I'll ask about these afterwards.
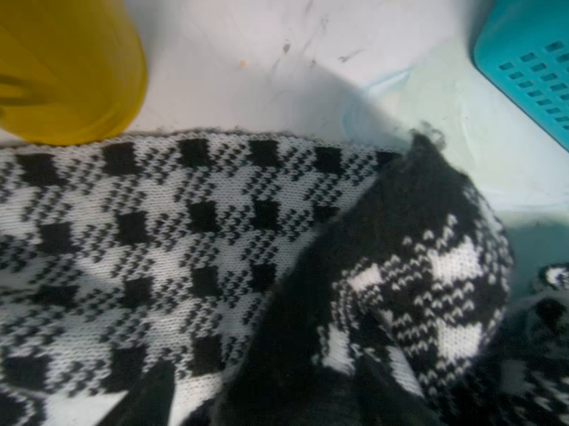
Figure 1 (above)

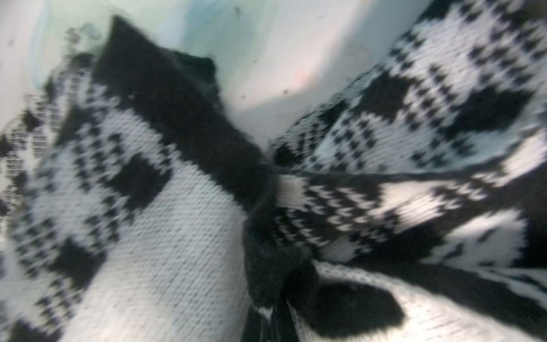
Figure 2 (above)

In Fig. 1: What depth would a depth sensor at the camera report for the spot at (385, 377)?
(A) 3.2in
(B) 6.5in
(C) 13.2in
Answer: (A) 3.2in
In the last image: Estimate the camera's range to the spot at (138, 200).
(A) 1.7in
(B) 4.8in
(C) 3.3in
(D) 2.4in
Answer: (C) 3.3in
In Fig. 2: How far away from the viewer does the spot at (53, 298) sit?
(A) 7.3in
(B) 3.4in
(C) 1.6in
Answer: (B) 3.4in
